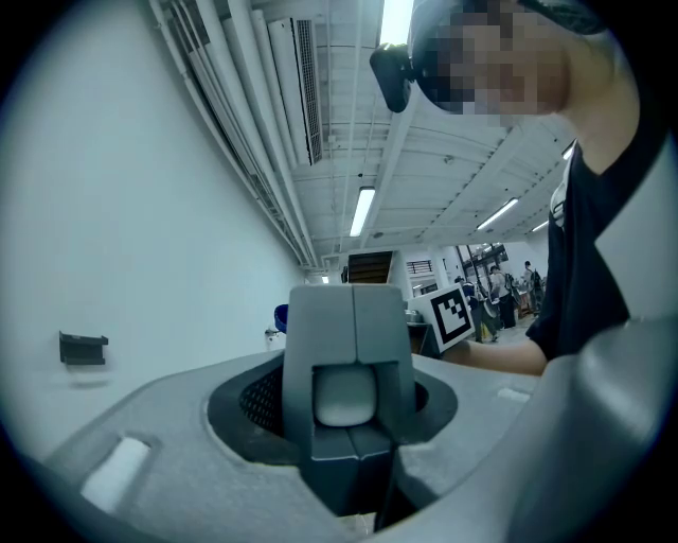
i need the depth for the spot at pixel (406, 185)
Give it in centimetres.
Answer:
About 216.3 centimetres
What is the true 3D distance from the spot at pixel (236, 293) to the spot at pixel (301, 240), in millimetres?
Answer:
About 1767 millimetres
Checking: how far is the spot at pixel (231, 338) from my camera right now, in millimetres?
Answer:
About 1085 millimetres
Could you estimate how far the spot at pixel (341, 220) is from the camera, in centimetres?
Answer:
About 274.5 centimetres
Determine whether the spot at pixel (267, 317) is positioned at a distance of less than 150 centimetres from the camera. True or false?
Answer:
False
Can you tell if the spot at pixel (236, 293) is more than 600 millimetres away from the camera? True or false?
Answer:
True
